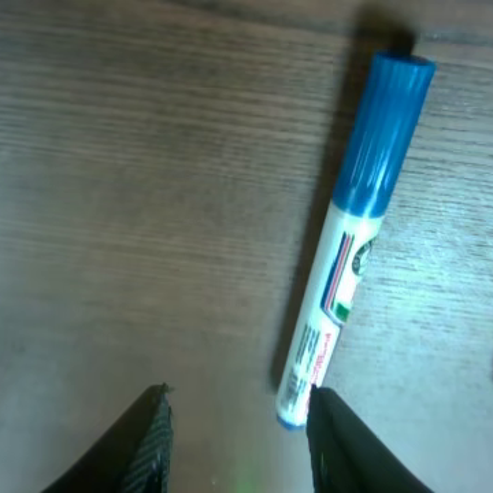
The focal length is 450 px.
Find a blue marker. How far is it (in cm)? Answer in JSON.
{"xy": [392, 100], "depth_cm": 10.1}
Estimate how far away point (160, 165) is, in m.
0.128
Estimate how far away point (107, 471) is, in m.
0.059
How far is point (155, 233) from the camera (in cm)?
14.2
